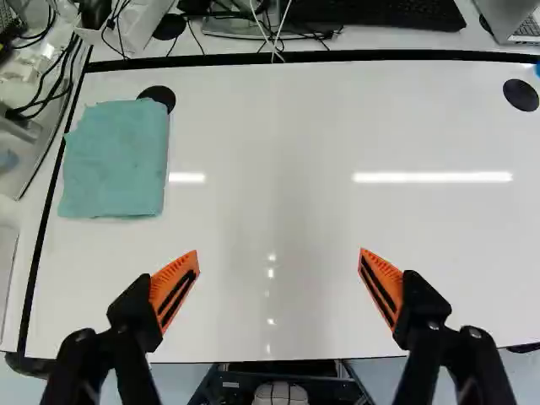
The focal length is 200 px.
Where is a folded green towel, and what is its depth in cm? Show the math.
Pixel: (116, 160)
Endpoints: (65, 156), (166, 160)
Apparent size = √((166 - 65)² + (160 - 156)²) = 101 px
Physical size ≈ 20.7 cm
Depth = focal length × physical size / apparent size = 200 × 20.7 / 101 = 41.0 cm
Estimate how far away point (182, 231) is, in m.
0.368
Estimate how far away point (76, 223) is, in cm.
37.0
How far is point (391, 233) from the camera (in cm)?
36.4
